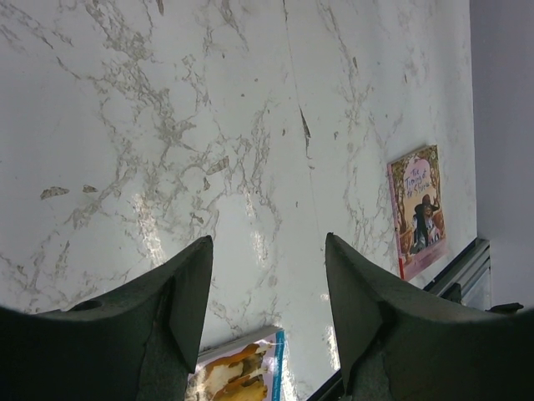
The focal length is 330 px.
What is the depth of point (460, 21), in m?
0.613
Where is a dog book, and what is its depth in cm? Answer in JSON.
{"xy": [414, 175], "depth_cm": 50.8}
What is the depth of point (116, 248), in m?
0.241
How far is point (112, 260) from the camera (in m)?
0.240
